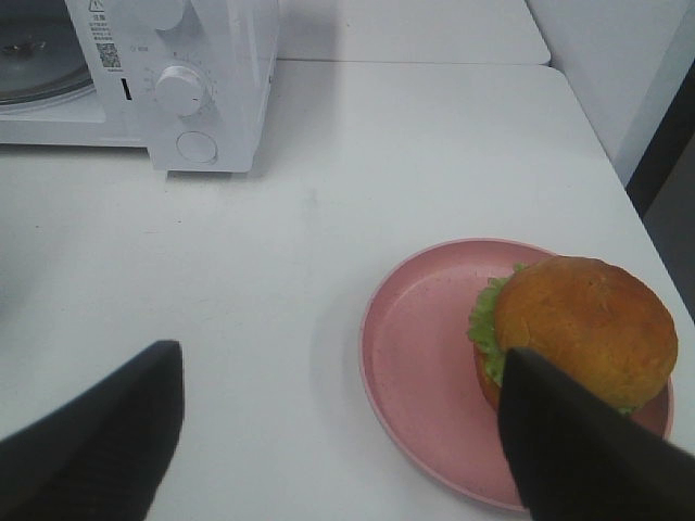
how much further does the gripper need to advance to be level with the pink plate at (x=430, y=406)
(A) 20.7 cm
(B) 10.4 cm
A
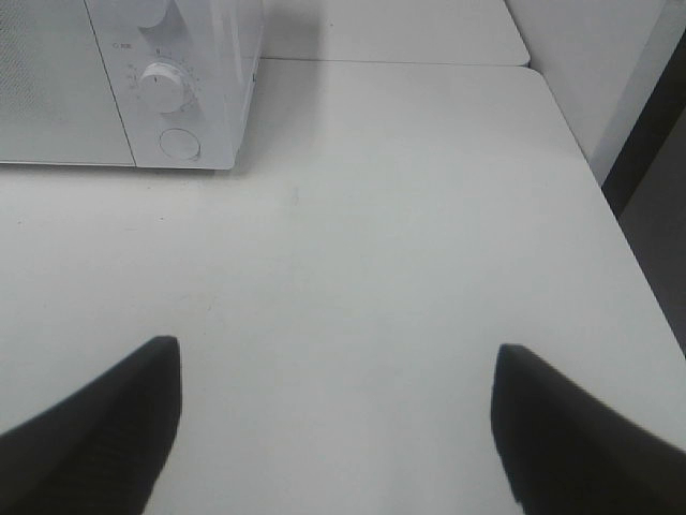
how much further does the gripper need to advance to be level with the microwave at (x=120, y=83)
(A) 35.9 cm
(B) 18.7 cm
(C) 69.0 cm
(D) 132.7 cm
A
